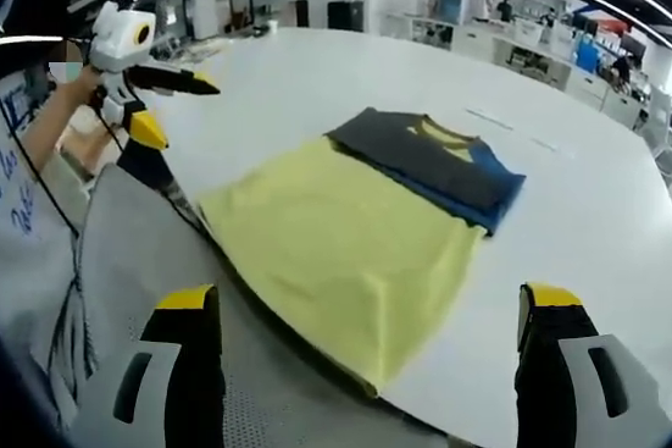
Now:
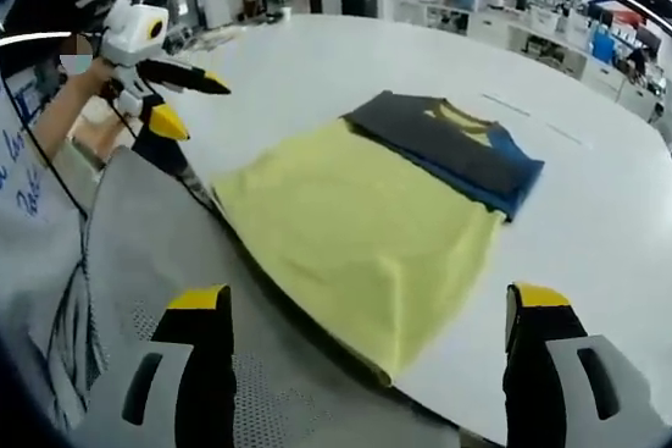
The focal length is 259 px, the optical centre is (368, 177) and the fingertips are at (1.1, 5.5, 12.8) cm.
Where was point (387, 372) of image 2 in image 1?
[373, 385]
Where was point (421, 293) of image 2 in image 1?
[404, 309]
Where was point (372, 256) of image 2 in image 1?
[357, 273]
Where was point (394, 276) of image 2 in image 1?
[378, 293]
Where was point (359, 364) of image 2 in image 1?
[346, 377]
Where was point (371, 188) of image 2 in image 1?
[354, 206]
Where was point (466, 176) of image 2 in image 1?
[447, 192]
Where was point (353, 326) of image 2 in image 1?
[339, 341]
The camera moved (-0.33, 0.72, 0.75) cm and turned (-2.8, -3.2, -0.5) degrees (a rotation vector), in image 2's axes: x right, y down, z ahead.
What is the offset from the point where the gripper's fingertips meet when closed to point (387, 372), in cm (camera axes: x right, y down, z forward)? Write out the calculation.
In image 1: (373, 385)
Lens distortion: too large to triangulate
Depth by eye ≈ 17.0 cm
Right of the camera ≈ 1.5 cm
Down from the camera ≈ 16.2 cm
Offset = (right, down, depth) - fingertips = (1.5, 16.2, 17.0) - (1.1, 5.5, 12.8) = (0.4, 10.7, 4.2) cm
Between the fingers? no
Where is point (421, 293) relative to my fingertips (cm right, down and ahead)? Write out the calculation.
In image 1: (404, 309)
Lens distortion: too large to triangulate
Depth by eye ≈ 22.8 cm
Right of the camera ≈ 5.0 cm
Down from the camera ≈ 11.1 cm
Offset = (right, down, depth) - fingertips = (5.0, 11.1, 22.8) - (1.1, 5.5, 12.8) = (3.9, 5.6, 10.0) cm
Between the fingers? no
